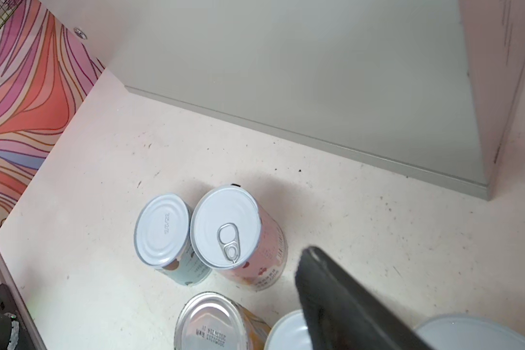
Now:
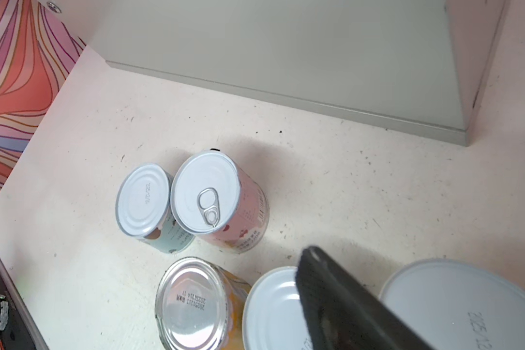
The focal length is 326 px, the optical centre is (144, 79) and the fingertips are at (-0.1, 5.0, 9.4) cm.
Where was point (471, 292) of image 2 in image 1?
out of view
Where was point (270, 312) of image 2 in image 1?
out of view
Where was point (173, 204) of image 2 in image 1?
[192, 236]
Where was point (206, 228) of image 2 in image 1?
[226, 264]
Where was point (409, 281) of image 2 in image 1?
[432, 334]
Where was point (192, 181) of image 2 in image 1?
[212, 215]
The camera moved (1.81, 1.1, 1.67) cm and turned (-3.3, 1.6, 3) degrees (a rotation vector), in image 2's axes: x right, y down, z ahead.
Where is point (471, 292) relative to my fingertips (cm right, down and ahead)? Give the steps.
Match in image 1: out of view, so can't triangulate
Depth by eye ≈ 17.1 cm
Right of the camera ≈ 17.3 cm
Down from the camera ≈ 10.4 cm
From the fingertips = (right, down, depth) - fingertips = (17.3, 10.4, 17.1) - (-0.1, 5.0, 9.4) = (17.4, 5.4, 7.7) cm
Would closing now pinch that exact spot? no
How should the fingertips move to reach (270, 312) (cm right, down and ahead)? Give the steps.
Match in image 1: out of view, so can't triangulate
Depth by eye ≈ 22.2 cm
Right of the camera ≈ 8.7 cm
Down from the camera ≈ 14.9 cm
From the fingertips = (right, down, depth) - fingertips = (8.7, 14.9, 22.2) - (-0.1, 5.0, 9.4) = (8.8, 9.9, 12.8) cm
Would closing now pinch that exact spot? no
